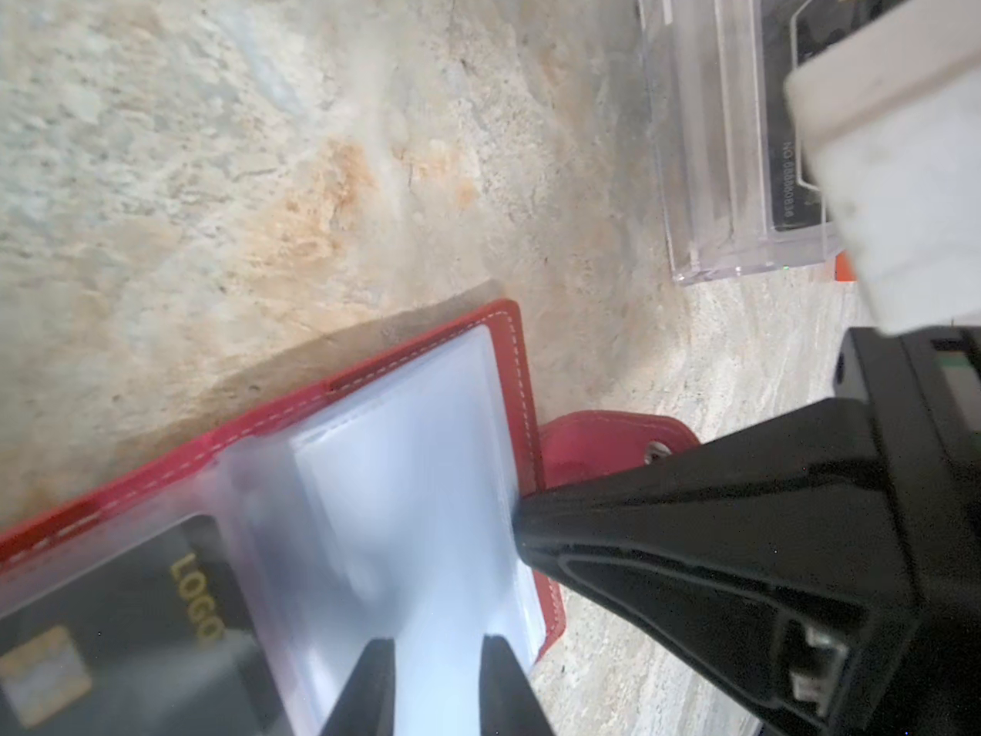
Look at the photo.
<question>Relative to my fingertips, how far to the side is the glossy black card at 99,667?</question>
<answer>2.1 inches to the left</answer>
